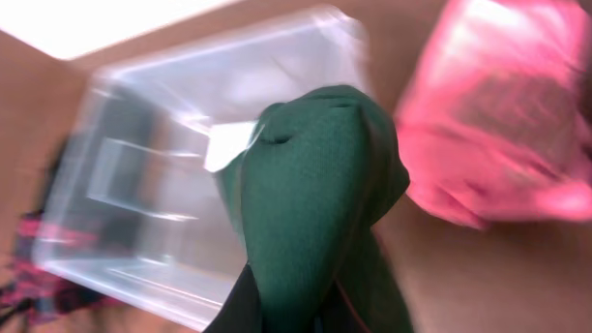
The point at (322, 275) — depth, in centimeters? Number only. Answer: 7.3
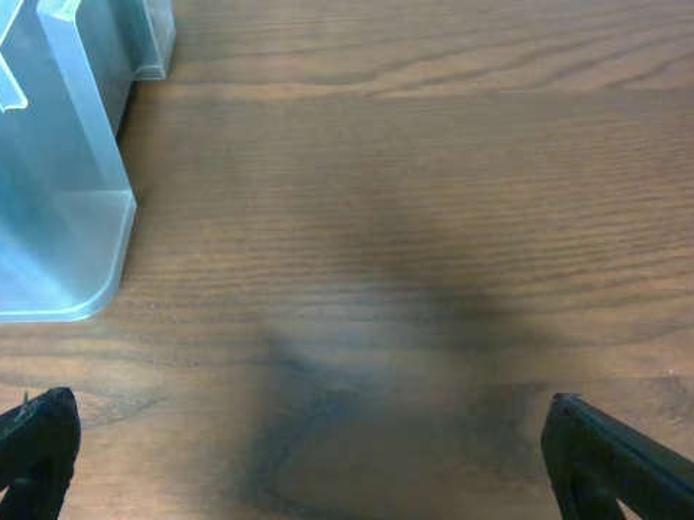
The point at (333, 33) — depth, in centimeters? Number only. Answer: 32.4
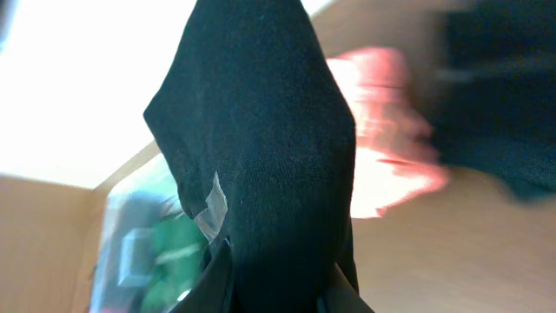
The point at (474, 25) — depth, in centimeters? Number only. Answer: 31.4
